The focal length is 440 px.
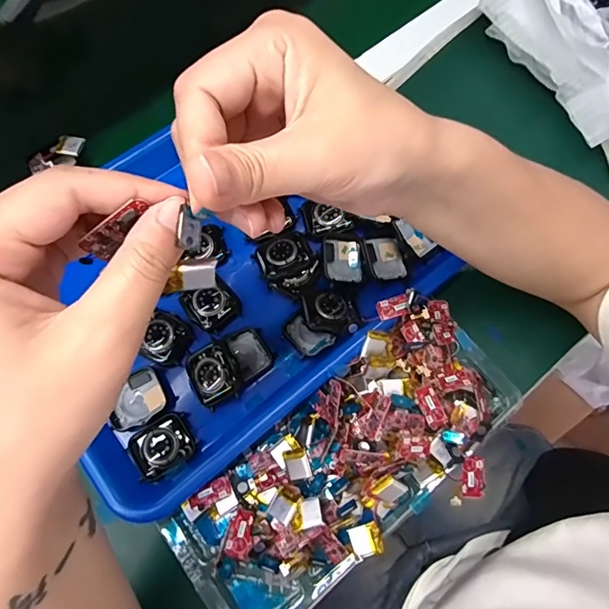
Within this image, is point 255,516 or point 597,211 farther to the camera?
point 255,516

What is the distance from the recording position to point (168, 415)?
320 mm

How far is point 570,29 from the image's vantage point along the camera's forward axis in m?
0.370

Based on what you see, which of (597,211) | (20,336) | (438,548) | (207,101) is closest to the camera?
(20,336)

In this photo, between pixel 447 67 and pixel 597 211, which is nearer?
pixel 597 211

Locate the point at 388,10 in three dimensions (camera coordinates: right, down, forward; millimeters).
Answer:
(157, -552, 824)

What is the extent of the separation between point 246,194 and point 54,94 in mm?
1002

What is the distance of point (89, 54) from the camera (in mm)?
917

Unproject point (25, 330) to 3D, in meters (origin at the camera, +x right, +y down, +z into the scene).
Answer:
(-0.078, 0.007, 0.126)

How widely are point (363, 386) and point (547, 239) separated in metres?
0.151

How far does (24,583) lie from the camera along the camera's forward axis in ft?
0.501

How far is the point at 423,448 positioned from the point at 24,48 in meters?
1.021

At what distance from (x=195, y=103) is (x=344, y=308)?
21.0 centimetres

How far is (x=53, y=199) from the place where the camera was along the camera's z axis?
13.4 centimetres

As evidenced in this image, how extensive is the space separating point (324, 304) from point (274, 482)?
0.131 metres

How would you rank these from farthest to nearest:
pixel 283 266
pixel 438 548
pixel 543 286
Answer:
pixel 438 548 → pixel 283 266 → pixel 543 286

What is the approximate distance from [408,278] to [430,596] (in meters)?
0.284

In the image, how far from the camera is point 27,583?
6.06 inches

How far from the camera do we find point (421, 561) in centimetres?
42.9

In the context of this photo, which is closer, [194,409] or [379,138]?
[379,138]

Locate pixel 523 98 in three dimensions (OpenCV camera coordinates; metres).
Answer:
(0.205, -0.192, 0.407)

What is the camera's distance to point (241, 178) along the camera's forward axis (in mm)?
141

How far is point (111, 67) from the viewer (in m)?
0.948
